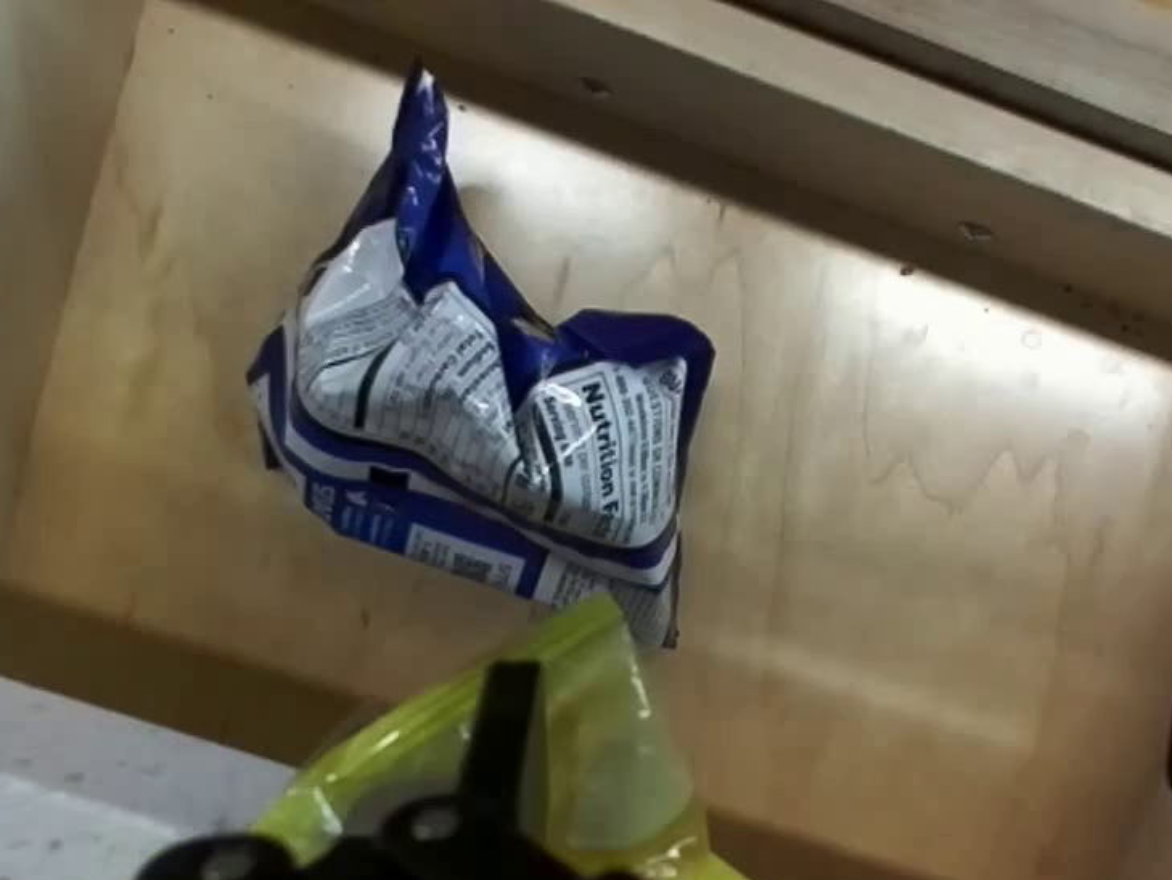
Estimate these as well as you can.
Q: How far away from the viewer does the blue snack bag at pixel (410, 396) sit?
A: 25.0 cm
